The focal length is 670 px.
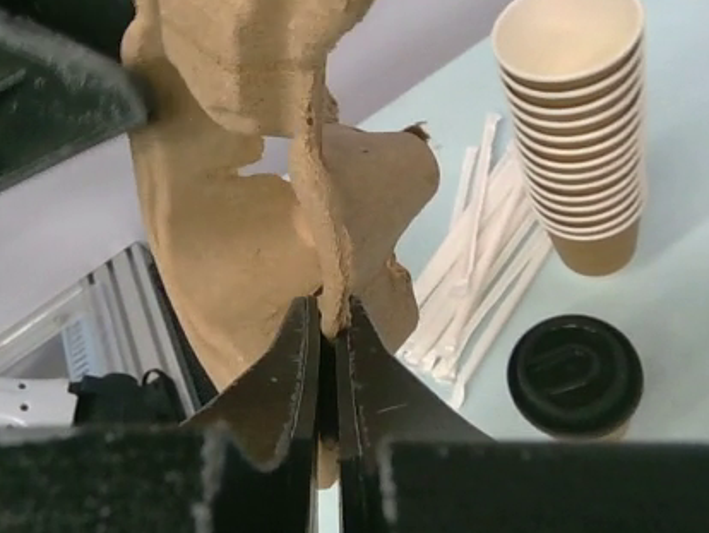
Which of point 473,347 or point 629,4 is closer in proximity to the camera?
point 629,4

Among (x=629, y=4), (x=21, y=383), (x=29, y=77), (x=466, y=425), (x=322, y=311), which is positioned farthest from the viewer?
(x=21, y=383)

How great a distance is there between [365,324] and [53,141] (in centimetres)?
10.5

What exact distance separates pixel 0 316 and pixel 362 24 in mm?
578

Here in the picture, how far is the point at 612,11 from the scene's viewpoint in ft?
1.32

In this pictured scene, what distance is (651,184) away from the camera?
0.62 m

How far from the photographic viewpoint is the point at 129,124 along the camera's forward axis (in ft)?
0.53

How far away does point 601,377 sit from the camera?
447 mm

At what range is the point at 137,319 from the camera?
77.6 centimetres

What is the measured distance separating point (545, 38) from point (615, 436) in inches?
10.42

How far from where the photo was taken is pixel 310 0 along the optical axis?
111 mm

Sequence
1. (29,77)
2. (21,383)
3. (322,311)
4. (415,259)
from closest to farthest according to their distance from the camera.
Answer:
(322,311), (29,77), (21,383), (415,259)

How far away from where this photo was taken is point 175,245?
0.20 meters

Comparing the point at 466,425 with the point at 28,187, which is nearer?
the point at 466,425

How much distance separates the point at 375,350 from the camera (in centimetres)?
10.9

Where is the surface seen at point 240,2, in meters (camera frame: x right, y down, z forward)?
(-0.020, -0.046, 0.115)

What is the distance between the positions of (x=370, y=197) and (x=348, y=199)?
0.01 metres

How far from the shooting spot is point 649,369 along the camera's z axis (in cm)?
53.5

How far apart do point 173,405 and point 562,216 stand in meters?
0.42

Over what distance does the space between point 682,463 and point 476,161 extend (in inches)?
27.25

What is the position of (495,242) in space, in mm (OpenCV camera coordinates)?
(132, -23, 633)

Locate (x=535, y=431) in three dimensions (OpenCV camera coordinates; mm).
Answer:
(144, 130, 543)

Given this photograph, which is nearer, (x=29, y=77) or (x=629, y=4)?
(x=29, y=77)
